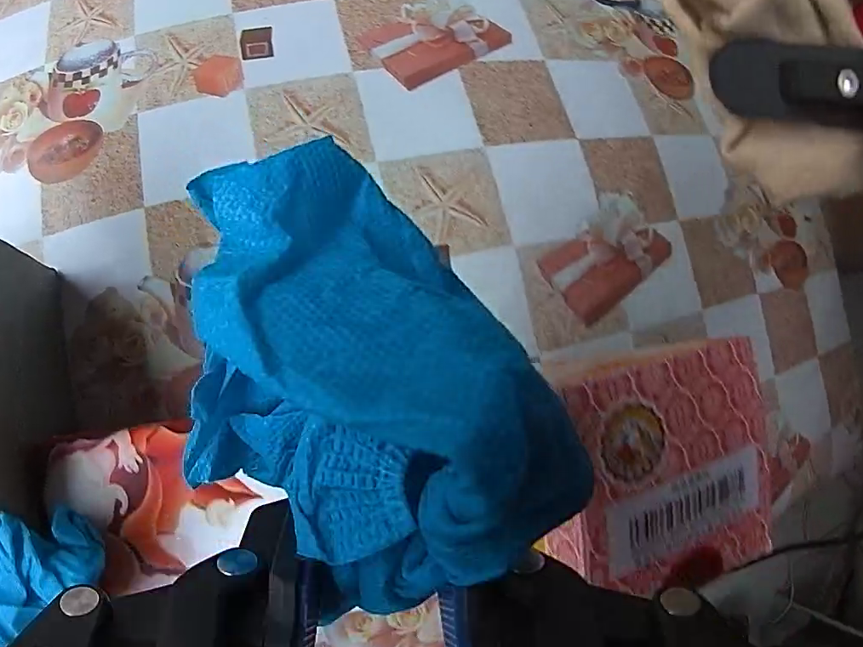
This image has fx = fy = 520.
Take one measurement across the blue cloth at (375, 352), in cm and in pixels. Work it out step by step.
Physical span ≈ 4.9 cm
Opposite edges: (244, 469), (459, 280)
Apparent span = sqrt((459 - 244)^2 + (469 - 280)^2) = 286 px
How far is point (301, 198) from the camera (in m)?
0.085
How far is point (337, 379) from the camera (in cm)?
6.3
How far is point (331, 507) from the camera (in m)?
0.074
